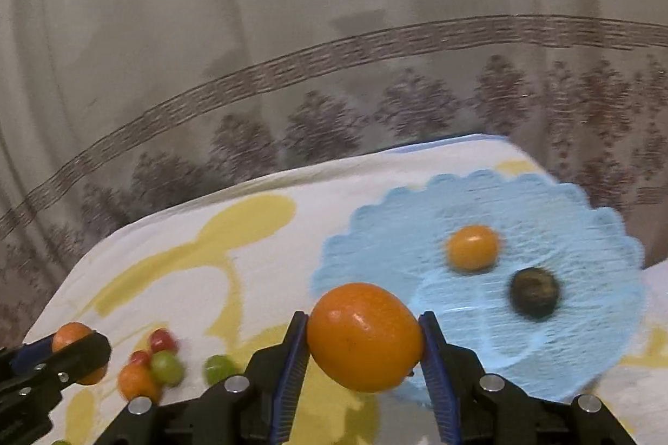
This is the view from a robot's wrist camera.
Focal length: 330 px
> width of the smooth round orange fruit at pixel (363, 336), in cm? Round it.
4 cm
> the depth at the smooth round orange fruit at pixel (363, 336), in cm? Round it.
10 cm
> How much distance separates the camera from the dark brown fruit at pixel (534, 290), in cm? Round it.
20 cm
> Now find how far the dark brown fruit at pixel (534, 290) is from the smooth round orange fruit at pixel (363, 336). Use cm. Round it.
15 cm
